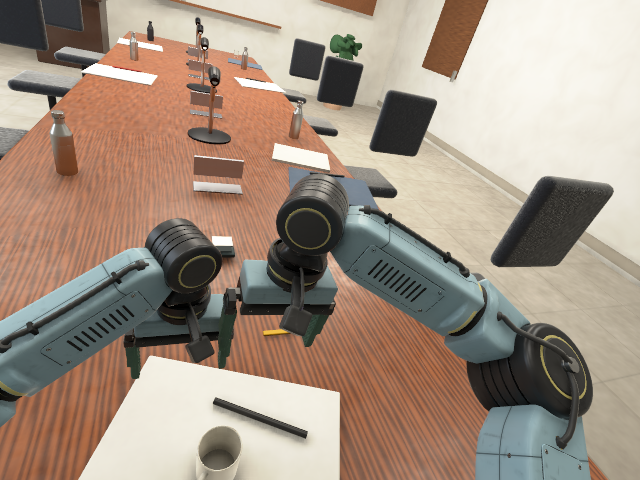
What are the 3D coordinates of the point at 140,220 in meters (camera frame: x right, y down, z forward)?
(-0.669, -0.073, 1.287)

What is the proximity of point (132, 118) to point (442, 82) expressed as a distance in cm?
580.5

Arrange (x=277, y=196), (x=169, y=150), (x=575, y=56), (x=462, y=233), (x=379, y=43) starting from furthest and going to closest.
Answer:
(x=379, y=43), (x=575, y=56), (x=462, y=233), (x=169, y=150), (x=277, y=196)

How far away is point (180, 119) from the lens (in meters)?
2.289

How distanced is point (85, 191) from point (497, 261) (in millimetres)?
1772

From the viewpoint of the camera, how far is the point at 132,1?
19.520 ft

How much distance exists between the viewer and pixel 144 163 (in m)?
1.663

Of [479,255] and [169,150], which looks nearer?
[169,150]

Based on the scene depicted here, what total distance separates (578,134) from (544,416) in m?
4.981

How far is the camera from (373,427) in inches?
32.75

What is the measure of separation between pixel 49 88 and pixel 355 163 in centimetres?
326.2

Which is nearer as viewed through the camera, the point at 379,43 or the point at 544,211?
the point at 544,211

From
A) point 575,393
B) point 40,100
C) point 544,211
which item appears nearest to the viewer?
point 575,393

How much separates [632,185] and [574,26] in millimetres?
2110

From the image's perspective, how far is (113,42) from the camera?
6.195 meters

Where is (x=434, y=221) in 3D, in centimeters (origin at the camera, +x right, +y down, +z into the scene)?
(123.0, -19.9, 370.7)

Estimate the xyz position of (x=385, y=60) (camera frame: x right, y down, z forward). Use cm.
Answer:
(148.6, -407.4, 783.5)

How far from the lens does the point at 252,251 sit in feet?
4.238

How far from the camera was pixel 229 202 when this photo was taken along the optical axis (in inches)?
60.98

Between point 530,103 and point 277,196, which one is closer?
point 277,196

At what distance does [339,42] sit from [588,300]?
5776mm

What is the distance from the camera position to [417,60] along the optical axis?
699.2 centimetres

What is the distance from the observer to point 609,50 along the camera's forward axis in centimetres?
385.0
